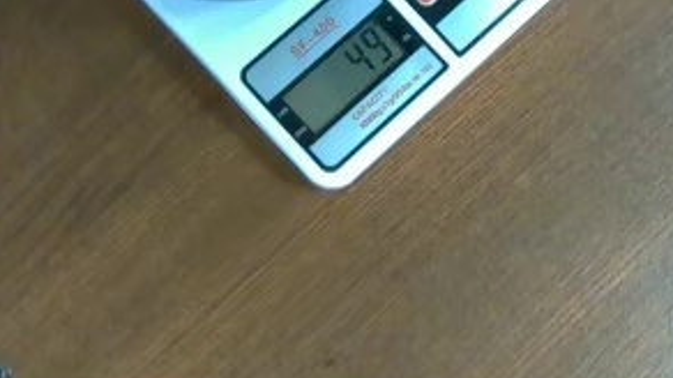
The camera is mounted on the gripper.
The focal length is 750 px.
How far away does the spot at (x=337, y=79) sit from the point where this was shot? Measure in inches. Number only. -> 12.1
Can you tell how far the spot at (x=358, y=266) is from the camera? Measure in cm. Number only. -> 31.3
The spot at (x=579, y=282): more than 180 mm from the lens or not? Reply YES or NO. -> YES.
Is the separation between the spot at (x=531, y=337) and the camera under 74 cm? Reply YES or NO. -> YES.
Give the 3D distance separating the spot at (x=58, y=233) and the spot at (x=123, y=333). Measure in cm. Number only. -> 5.0
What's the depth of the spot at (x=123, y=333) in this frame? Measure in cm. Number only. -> 31.0
